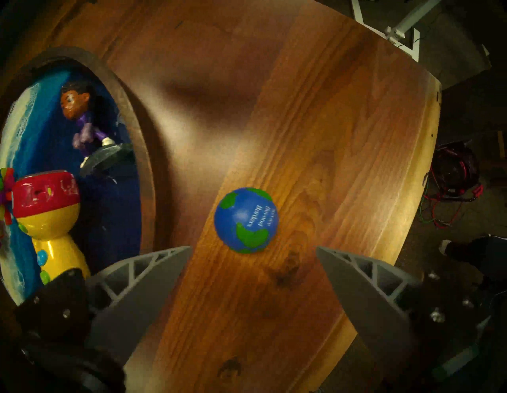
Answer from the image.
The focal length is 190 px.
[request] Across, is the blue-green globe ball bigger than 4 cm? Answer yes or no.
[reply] yes
